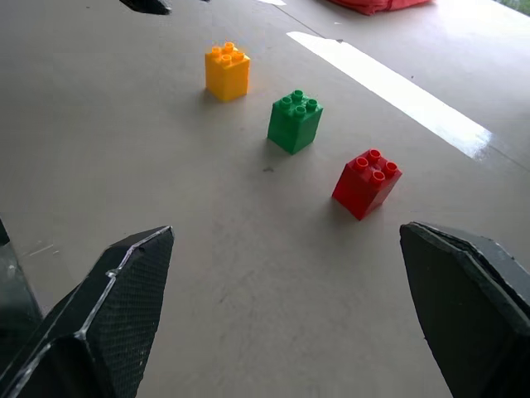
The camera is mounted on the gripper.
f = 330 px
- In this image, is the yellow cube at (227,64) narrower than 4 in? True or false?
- true
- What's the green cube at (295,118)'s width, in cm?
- 4.5 cm
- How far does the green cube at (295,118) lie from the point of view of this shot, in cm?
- 25.8 cm
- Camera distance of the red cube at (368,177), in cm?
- 22.3 cm
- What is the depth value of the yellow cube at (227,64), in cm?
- 29.2 cm
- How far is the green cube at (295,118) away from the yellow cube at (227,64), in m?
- 0.087 m
